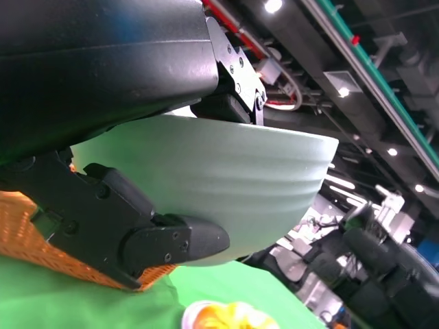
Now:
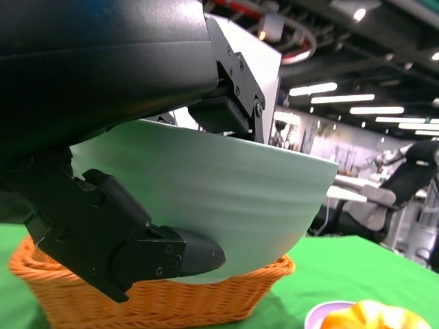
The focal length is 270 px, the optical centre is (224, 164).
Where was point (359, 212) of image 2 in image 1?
[284, 260]
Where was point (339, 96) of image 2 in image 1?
hidden
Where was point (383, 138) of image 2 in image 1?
[330, 205]
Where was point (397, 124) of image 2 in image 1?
[345, 197]
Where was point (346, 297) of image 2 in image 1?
hidden
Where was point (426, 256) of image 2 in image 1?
[328, 320]
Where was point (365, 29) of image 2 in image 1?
[345, 106]
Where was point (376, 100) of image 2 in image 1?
[336, 170]
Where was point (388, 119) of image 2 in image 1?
[340, 190]
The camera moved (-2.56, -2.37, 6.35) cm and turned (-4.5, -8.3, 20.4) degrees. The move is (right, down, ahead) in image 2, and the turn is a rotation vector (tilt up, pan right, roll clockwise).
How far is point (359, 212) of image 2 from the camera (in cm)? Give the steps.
Same point in image 1: (284, 260)
Lens distortion: small
Corrected for the turn = (284, 260) rotated by (4.5, 8.3, -20.4) degrees = (352, 207)
Shift in x = 352 - 359 = -7 px, too small to triangulate
Depth ~ 176.7 cm
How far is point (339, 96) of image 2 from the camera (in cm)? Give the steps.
Same point in image 1: hidden, so can't triangulate
Depth ~ 539.3 cm
